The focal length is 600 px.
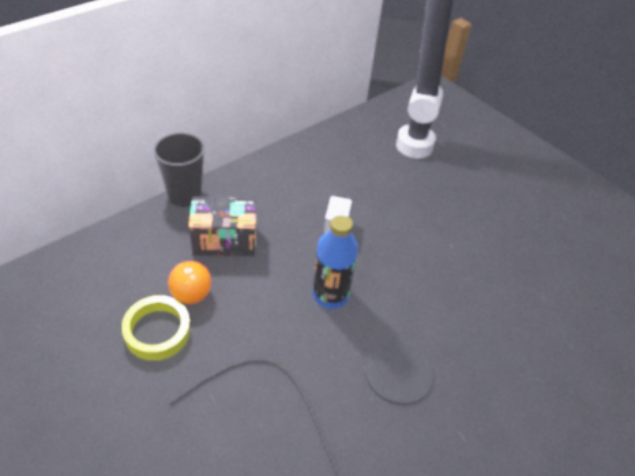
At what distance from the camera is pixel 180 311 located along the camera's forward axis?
34.83 inches

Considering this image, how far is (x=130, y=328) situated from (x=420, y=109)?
63.9cm

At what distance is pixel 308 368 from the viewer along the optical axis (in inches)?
34.13

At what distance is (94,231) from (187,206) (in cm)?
16.4

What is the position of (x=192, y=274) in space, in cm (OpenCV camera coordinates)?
(-18.6, 5.5, 88.9)

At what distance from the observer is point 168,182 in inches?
39.80

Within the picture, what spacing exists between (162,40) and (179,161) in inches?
9.89

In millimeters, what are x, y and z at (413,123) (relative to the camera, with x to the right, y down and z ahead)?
(182, -218, 1153)

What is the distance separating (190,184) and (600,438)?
71.6 centimetres

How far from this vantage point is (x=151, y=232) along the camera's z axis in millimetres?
1014

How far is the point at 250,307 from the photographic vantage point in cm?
92.9

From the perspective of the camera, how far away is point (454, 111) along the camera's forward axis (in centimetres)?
130.7

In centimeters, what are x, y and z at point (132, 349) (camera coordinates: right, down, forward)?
(-26.4, 16.0, 85.0)

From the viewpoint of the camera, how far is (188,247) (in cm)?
99.9

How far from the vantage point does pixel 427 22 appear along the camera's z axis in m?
1.01

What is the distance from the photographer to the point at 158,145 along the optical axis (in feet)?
3.30

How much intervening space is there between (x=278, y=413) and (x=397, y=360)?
189mm

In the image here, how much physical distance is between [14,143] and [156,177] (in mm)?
338
